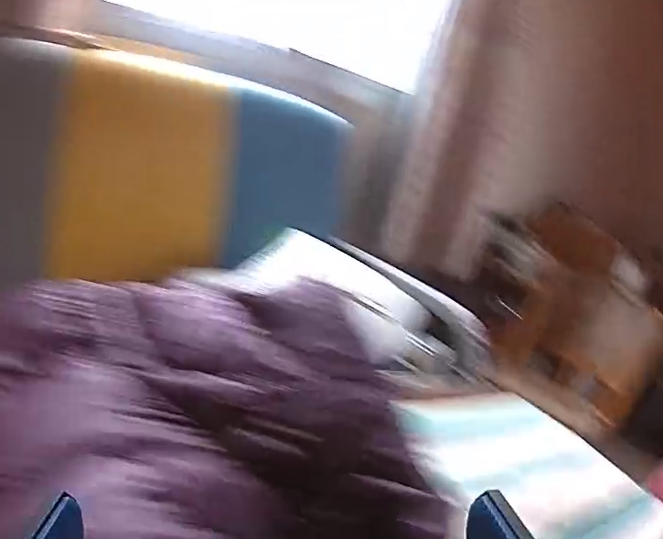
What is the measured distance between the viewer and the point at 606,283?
1.66 m

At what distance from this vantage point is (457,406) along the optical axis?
26.82 inches

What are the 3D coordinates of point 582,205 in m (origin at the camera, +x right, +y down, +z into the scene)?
(1.216, -0.339, 2.528)

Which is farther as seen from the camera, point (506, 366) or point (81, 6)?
point (506, 366)

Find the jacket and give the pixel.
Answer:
(181, 528)

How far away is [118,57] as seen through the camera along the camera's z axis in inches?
43.39

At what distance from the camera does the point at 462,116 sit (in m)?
1.74

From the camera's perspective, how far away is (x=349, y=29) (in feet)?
5.60

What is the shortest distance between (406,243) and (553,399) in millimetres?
675

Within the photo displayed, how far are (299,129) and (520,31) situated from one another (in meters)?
0.85

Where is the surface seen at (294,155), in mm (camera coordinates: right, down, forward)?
(-88, -289, 1397)

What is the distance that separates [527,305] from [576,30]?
137.2 centimetres

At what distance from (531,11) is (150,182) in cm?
135.7

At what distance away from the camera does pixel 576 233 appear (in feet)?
7.18

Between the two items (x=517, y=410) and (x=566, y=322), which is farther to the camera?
(x=566, y=322)

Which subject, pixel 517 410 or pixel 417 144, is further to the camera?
pixel 417 144

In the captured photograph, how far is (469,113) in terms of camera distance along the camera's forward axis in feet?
5.70

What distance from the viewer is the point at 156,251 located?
1.18 metres
